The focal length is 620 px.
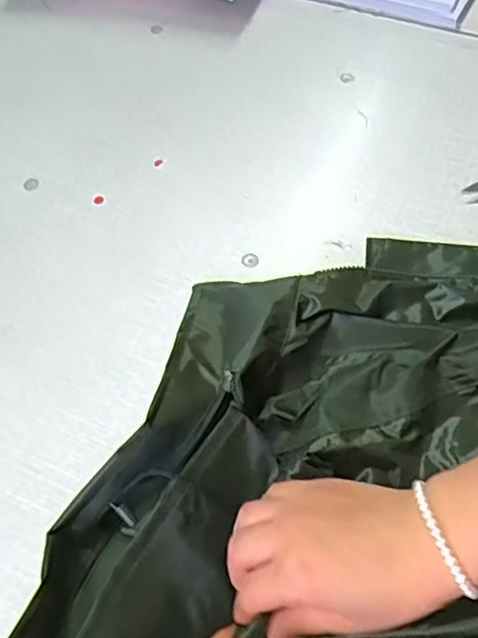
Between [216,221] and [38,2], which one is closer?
[216,221]

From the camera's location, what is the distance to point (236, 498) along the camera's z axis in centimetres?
39.7

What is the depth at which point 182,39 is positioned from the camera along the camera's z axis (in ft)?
2.21

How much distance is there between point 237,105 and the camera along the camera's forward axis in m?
0.61

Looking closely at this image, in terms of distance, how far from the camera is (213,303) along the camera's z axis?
18.83 inches

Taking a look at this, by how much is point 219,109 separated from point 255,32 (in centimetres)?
12.1

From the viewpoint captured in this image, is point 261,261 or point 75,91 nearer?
point 261,261

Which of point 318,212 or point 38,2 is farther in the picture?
point 38,2

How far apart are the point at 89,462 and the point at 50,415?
5.0 cm

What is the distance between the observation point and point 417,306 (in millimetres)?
479

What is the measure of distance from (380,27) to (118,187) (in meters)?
0.34

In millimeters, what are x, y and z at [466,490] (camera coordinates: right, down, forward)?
(110, 82, 298)

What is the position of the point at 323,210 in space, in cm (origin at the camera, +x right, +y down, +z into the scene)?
(7.4, -9.5, 53.9)

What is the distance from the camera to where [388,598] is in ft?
0.98

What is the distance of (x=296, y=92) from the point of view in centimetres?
60.9

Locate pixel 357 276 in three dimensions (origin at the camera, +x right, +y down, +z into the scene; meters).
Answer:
(0.095, -0.034, 0.495)

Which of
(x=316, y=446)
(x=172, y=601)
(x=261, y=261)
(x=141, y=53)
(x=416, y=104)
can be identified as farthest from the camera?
(x=141, y=53)

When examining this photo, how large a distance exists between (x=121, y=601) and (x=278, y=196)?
0.34 metres

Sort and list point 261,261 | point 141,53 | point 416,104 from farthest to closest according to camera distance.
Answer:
point 141,53 → point 416,104 → point 261,261

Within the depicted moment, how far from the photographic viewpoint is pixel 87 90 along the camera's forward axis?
64.6 centimetres

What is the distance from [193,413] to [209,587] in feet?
0.34

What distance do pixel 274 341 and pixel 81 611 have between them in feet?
0.68

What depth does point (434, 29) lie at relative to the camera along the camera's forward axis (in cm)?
64.4
